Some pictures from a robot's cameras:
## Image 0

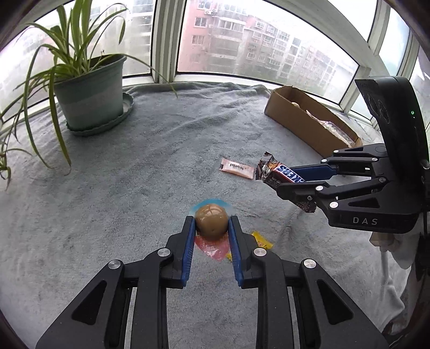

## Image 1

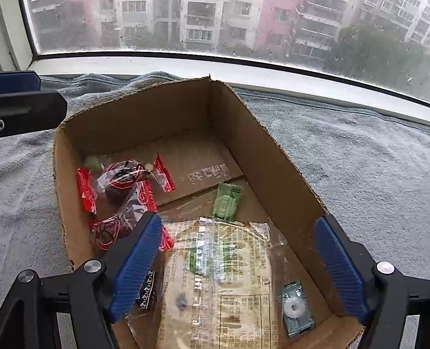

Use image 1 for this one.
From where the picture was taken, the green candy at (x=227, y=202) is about 22.3 centimeters away.
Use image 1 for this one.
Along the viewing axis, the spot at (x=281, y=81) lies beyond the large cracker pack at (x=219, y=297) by 17.4 centimeters.
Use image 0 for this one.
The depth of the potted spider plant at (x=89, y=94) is 16.9 centimeters.
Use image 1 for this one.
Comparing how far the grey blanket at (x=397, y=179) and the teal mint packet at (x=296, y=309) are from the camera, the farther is the grey blanket.
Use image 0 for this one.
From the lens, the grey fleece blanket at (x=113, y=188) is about 17.8 centimeters away.
